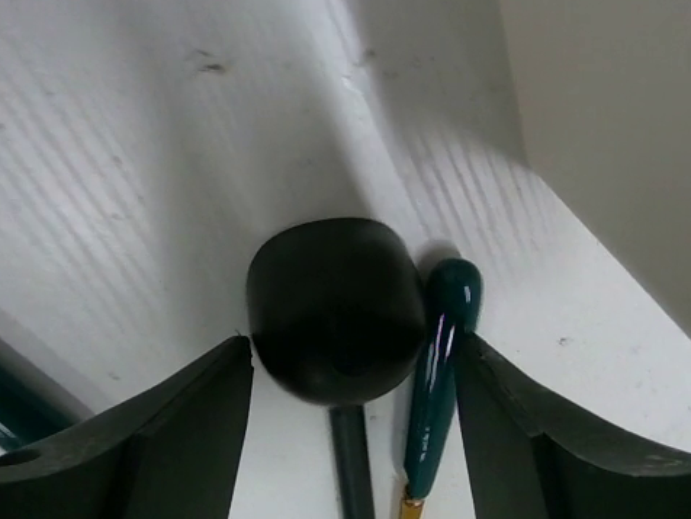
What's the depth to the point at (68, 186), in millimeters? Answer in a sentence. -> From where the picture was taken, the point at (68, 186) is about 130 mm away.
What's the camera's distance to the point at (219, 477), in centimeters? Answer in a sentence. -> The depth of the point at (219, 477) is 11.6 cm.
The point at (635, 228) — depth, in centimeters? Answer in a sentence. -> Seen from the camera, the point at (635, 228) lies at a depth of 9.4 cm.
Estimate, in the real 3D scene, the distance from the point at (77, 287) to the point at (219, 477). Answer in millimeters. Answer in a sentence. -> The distance separating the point at (77, 287) and the point at (219, 477) is roughly 59 mm.
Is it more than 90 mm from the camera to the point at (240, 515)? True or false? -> True
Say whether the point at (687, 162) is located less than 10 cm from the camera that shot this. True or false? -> True
